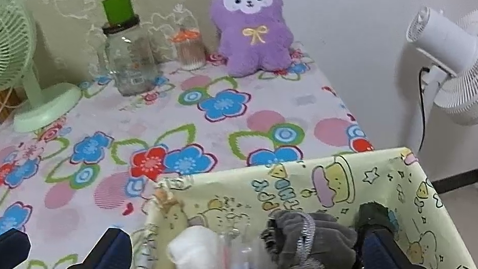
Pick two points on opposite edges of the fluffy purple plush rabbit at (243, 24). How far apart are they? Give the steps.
Actual span ≈ 11.9 cm
Opposite edges: (219, 30), (282, 15)
Span in the image = sqrt((282 - 219)^2 + (30 - 15)^2) = 65 px
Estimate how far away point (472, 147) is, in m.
0.991
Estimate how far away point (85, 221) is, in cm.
33.2
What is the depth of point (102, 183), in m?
0.381
